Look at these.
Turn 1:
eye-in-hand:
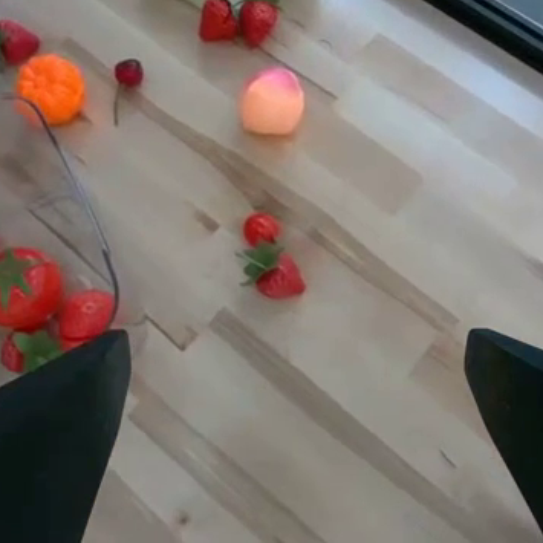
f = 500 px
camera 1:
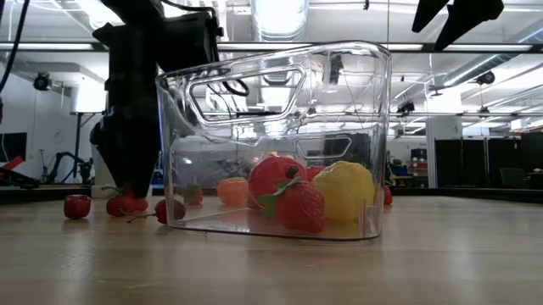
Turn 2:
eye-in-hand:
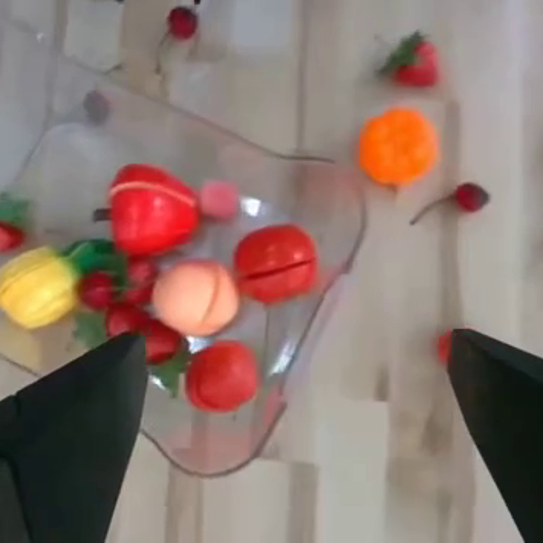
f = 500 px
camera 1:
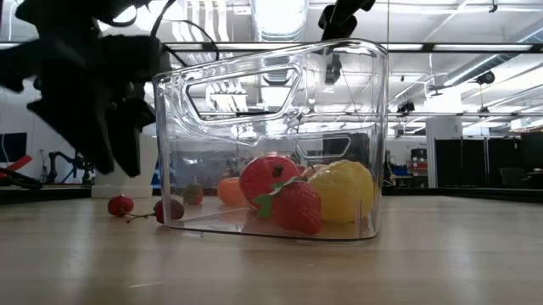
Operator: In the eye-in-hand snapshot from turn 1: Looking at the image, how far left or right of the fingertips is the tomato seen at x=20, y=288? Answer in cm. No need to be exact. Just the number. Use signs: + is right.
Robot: -17
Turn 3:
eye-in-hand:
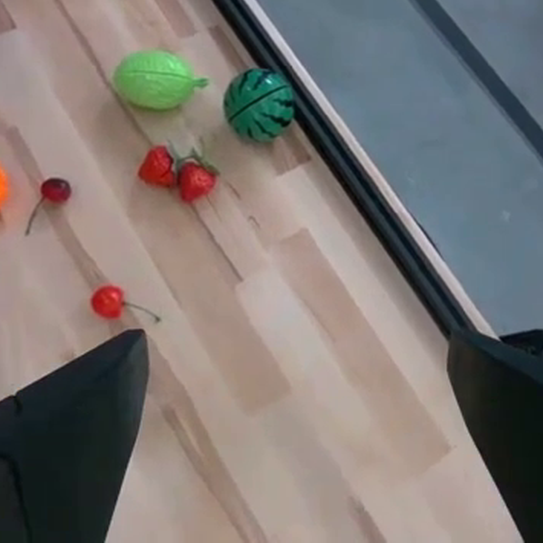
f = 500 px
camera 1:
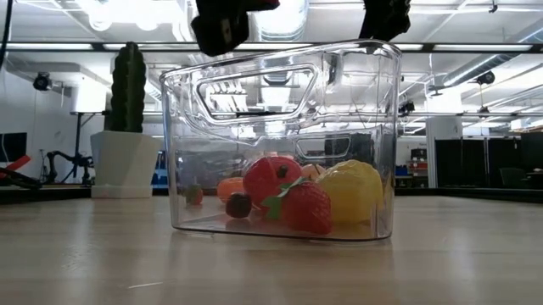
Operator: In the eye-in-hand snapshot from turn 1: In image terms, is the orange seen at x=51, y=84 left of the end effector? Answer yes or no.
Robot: Yes.
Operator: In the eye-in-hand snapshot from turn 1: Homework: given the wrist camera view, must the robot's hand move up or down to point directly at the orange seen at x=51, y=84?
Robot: up
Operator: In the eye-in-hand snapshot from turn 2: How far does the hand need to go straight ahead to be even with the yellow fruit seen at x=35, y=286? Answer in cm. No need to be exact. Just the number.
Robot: 19
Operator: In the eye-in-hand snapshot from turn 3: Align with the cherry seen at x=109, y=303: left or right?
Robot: left
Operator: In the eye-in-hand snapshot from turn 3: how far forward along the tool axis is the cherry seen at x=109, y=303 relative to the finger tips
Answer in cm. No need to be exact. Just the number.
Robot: 25
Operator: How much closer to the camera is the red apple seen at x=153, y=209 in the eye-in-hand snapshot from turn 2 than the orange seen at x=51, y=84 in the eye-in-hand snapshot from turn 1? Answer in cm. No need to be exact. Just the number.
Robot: 7
